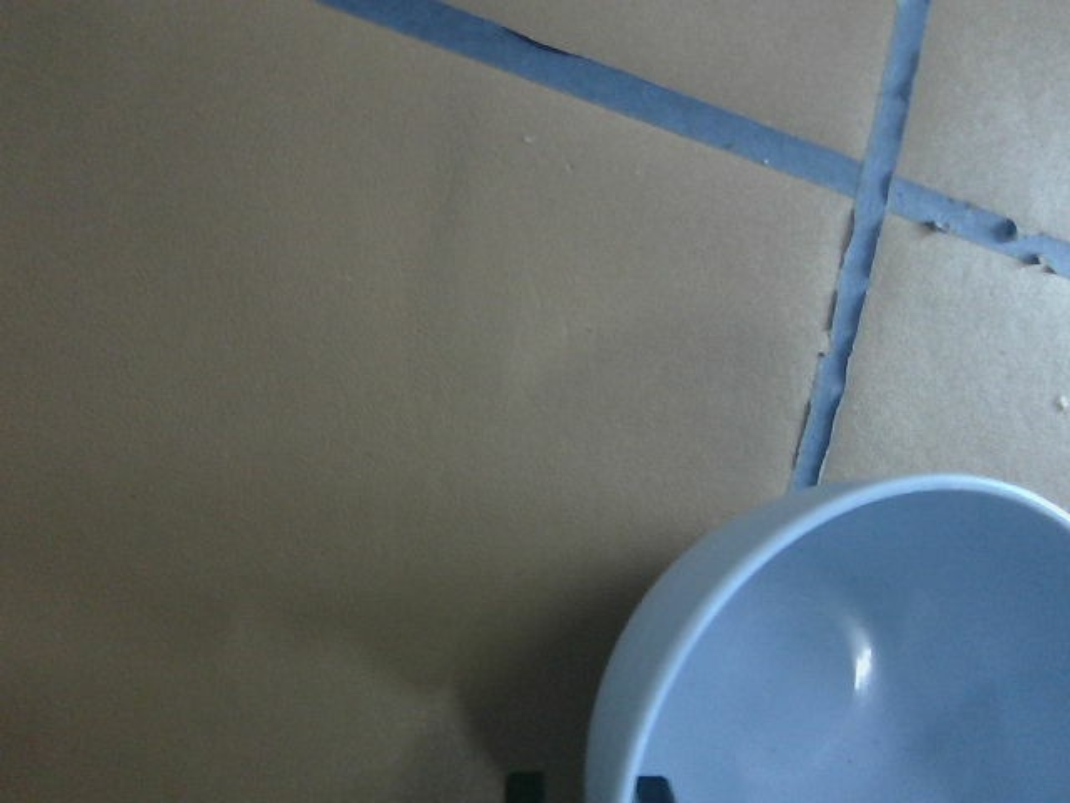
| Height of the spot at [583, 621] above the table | 0 centimeters |
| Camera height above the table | 18 centimeters |
